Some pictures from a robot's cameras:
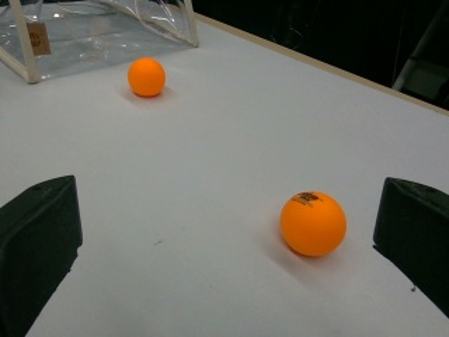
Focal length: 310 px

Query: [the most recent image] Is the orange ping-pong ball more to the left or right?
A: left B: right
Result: B
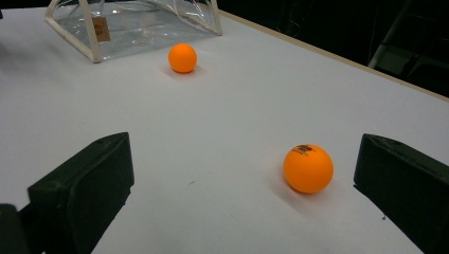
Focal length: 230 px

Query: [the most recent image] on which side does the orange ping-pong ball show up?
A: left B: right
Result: B
